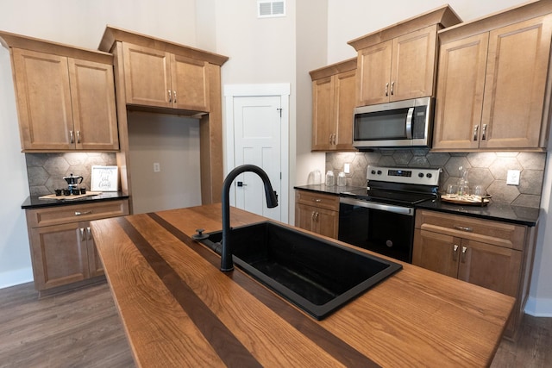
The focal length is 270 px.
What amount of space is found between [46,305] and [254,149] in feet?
8.38

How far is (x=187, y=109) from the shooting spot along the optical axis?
311 cm

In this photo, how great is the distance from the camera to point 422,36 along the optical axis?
2307mm

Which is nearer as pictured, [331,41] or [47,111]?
[47,111]

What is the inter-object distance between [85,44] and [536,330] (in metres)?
4.96

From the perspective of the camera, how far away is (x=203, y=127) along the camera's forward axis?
3.56m

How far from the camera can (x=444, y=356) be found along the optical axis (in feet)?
1.91

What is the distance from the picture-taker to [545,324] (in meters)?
2.10

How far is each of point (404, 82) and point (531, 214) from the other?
1.43 meters

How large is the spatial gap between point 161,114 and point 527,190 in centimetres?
383

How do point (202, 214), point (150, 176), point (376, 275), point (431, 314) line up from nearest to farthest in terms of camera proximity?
point (431, 314) < point (376, 275) < point (202, 214) < point (150, 176)

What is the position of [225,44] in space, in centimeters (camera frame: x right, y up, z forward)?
(-62, 173, 329)

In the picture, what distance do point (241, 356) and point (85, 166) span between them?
327 centimetres

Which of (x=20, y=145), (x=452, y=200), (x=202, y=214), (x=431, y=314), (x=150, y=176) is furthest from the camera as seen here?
(x=150, y=176)

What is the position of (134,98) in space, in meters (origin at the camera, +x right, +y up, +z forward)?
(-1.47, 0.88, 2.76)

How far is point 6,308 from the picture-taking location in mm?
2355

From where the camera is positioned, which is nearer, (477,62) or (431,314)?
(431,314)

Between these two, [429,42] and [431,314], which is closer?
[431,314]

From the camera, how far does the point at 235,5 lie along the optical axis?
3.22 meters

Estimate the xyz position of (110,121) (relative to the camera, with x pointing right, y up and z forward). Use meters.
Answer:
(-1.76, 0.66, 2.84)

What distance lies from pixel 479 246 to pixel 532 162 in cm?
87

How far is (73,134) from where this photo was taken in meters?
2.68

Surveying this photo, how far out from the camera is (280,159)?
3297 mm
